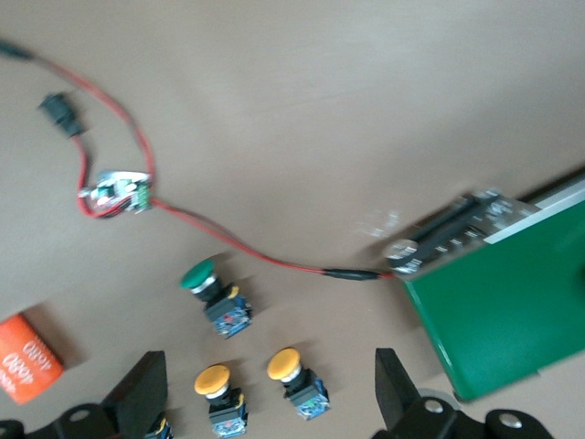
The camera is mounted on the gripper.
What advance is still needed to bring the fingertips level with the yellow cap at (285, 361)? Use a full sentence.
The remaining forward travel before the fingers are even with the yellow cap at (285, 361) is 212 millimeters.
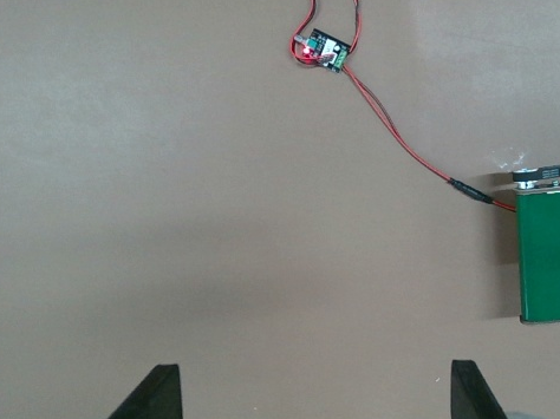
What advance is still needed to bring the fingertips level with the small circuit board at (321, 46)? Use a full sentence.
The remaining forward travel before the fingers are even with the small circuit board at (321, 46) is 393 millimeters.
